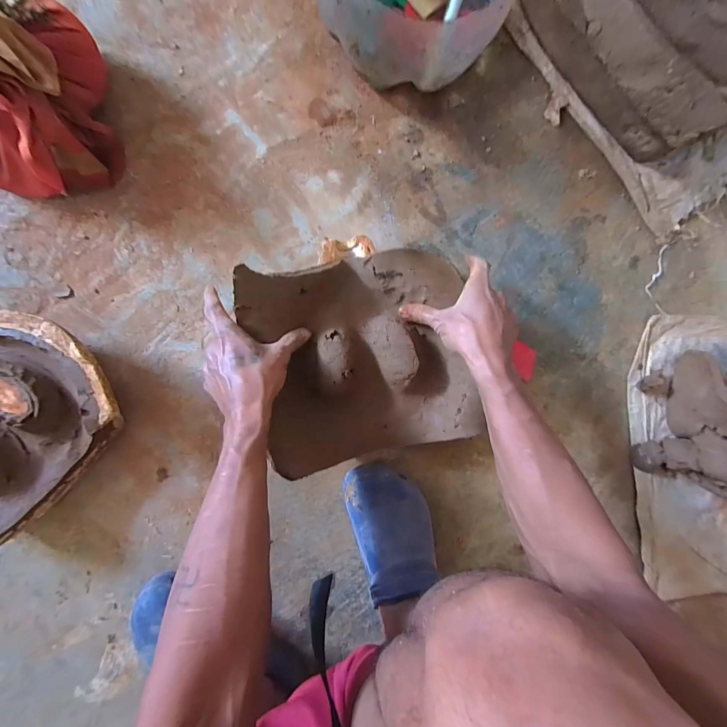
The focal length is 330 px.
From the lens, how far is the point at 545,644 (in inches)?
4.69

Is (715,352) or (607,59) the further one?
(715,352)

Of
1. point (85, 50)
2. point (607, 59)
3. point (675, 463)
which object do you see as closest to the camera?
point (85, 50)

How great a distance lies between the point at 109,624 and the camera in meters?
0.460

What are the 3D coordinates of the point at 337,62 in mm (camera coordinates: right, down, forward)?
(-35, -412, 459)

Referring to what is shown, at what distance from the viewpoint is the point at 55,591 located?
450 mm

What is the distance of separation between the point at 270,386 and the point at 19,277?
37.8 cm

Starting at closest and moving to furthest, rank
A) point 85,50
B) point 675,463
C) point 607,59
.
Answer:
point 85,50, point 607,59, point 675,463

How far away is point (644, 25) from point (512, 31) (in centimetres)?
17.8

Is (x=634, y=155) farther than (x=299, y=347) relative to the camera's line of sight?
Yes

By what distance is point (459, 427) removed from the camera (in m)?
0.427

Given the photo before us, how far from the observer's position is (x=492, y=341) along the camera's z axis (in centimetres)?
35.7

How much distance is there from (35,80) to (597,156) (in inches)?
27.57

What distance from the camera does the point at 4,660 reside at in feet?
1.472

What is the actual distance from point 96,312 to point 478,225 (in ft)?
1.780

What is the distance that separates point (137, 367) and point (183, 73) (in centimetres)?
38.9

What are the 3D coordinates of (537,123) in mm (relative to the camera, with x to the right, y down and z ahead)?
(257, -355, 494)

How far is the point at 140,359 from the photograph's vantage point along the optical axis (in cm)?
45.3

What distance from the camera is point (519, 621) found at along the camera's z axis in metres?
0.129

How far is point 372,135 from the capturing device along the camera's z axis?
47.1cm

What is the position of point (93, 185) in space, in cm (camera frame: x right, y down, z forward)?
(-34.2, -22.5, 42.4)

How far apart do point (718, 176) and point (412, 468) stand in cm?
65.4

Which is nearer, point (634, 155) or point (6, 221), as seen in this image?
point (6, 221)
